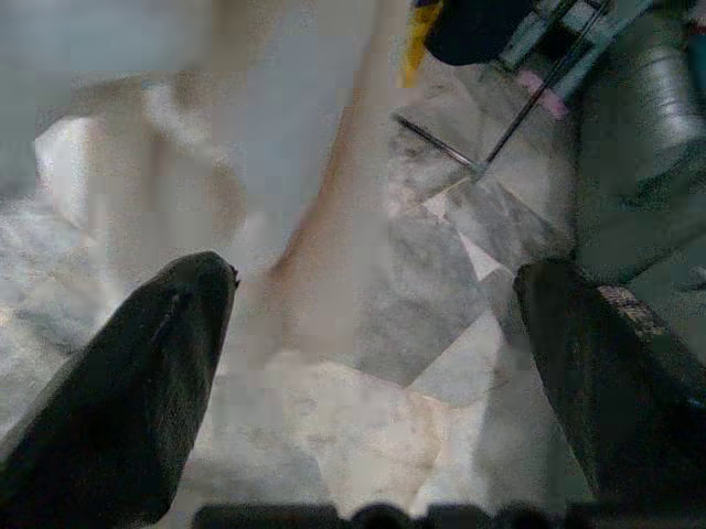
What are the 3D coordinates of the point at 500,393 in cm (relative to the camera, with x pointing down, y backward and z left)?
(26.2, -86.1, -28.2)

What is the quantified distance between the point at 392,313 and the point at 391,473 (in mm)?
284

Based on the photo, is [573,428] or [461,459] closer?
[573,428]

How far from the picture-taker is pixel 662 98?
1094 mm

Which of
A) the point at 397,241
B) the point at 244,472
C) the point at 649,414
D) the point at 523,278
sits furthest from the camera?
the point at 397,241

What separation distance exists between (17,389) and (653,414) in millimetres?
739

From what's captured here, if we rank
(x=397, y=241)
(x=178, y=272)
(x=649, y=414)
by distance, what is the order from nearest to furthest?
(x=649, y=414), (x=178, y=272), (x=397, y=241)

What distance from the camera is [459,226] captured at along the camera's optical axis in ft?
3.518

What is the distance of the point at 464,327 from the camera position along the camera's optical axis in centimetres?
91.2

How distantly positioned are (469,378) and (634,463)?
833 millimetres

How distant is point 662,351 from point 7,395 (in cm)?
74.2

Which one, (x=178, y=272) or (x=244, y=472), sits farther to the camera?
(x=244, y=472)

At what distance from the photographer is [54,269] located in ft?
2.251

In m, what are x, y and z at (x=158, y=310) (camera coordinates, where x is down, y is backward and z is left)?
(0.008, -0.069, 0.031)

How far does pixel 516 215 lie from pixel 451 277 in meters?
0.343

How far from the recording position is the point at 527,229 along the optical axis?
45.84 inches

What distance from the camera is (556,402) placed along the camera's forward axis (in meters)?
0.086

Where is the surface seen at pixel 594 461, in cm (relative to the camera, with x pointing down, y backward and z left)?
(3.4, -7.4, -4.0)

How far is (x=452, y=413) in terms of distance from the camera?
80.5 centimetres

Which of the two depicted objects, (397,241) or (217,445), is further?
(397,241)

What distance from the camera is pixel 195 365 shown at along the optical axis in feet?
0.255

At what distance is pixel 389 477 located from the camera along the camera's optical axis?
0.708 metres

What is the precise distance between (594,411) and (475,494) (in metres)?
0.788
